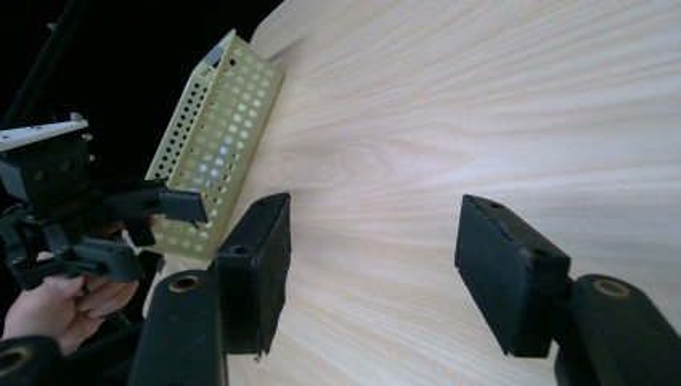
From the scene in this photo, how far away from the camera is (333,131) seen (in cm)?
31.6

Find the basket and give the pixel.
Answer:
[217,137]

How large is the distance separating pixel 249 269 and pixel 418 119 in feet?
0.629

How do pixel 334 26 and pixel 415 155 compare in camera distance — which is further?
pixel 334 26

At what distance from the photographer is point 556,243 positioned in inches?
5.50

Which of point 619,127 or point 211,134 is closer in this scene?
point 619,127

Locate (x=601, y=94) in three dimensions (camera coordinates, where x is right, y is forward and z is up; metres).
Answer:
(0.112, 0.148, 0.042)

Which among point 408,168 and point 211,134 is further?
point 211,134

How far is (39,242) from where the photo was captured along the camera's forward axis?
0.231 meters

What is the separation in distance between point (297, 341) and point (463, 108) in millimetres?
188

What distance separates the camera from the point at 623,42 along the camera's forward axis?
0.148 meters

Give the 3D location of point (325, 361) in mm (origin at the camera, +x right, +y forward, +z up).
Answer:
(-9, 216, -104)

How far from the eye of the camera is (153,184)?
28.8 centimetres

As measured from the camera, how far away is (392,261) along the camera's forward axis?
0.204m

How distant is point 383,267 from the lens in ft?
0.681

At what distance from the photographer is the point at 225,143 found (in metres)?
0.428

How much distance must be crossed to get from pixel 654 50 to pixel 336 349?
211 mm

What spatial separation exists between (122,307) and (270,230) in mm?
297
